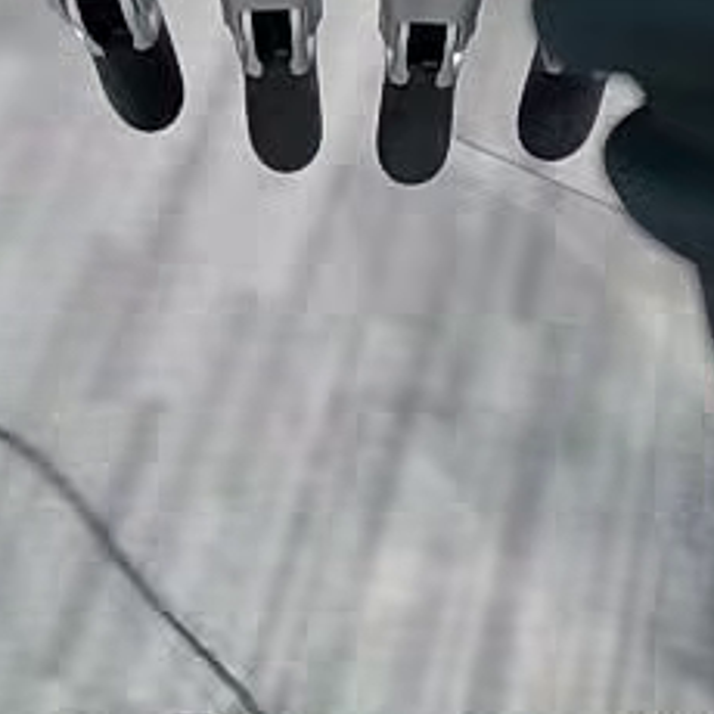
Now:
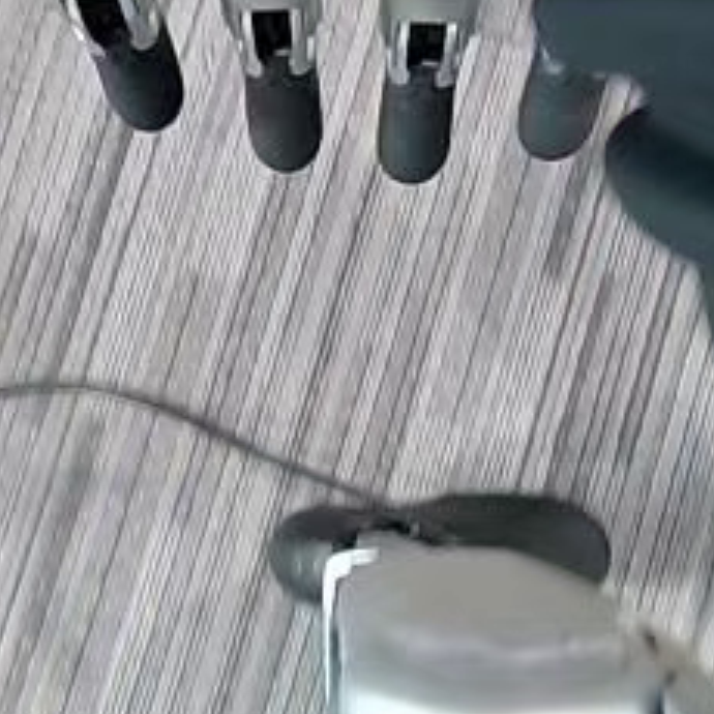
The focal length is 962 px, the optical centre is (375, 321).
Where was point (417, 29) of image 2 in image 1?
on the gripper
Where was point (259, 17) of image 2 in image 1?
on the gripper
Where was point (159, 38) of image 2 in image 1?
on the gripper
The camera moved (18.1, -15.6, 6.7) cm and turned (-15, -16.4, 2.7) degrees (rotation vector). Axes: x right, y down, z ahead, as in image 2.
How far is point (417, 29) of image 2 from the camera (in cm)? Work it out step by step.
Match in image 1: it moves with the camera, so can't triangulate
Depth by eye ≈ 14.7 cm
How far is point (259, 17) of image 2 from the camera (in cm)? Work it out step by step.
Match in image 1: it moves with the camera, so can't triangulate
Depth by eye ≈ 15.2 cm
